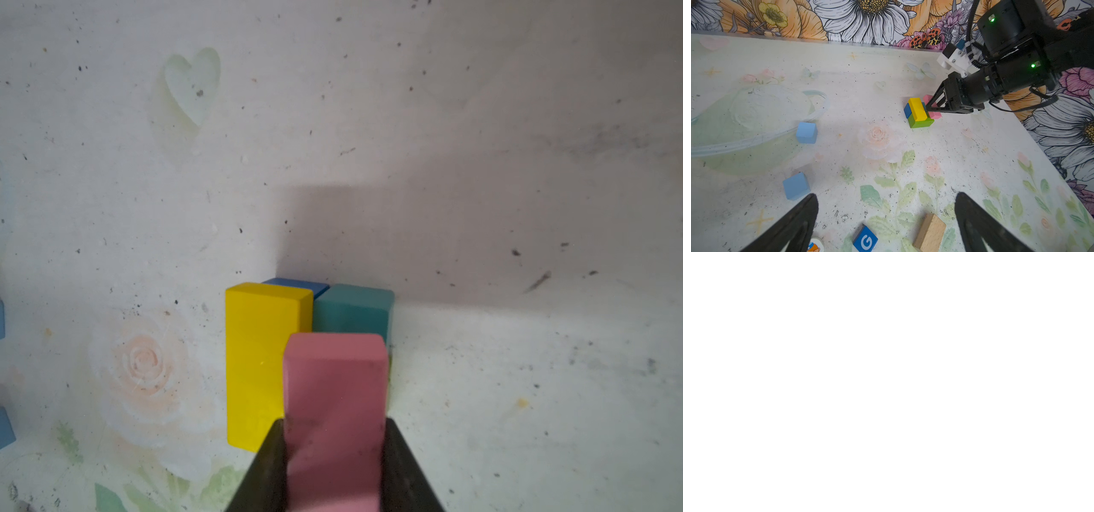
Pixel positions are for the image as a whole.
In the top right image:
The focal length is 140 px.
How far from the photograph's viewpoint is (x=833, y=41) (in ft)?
1.624

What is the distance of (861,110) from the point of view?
1.210ft

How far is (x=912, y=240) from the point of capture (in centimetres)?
26.1

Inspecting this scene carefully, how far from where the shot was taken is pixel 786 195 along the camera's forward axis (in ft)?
0.721

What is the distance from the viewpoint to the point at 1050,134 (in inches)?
20.63

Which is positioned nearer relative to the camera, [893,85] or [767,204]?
[767,204]

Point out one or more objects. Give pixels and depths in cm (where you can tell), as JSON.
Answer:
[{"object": "clear plastic dish", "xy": [756, 122]}, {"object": "tan brick", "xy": [929, 232], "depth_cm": 24.9}, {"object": "yellow brick", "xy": [917, 108], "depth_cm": 36.4}, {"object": "green brick", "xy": [919, 123], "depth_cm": 36.6}]

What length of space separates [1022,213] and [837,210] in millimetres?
441

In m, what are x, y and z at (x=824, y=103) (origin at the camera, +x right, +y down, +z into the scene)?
(-0.156, -0.041, 0.349)

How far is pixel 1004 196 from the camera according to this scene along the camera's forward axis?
361mm

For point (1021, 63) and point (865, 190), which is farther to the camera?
point (865, 190)

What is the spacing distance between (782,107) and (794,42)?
221mm

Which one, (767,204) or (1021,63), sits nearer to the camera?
(1021,63)

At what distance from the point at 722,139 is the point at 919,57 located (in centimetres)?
59.2

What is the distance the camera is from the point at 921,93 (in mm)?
464

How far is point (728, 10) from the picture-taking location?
14.31 inches

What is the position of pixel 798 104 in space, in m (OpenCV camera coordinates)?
(-0.207, -0.036, 0.329)

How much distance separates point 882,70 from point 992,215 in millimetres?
467
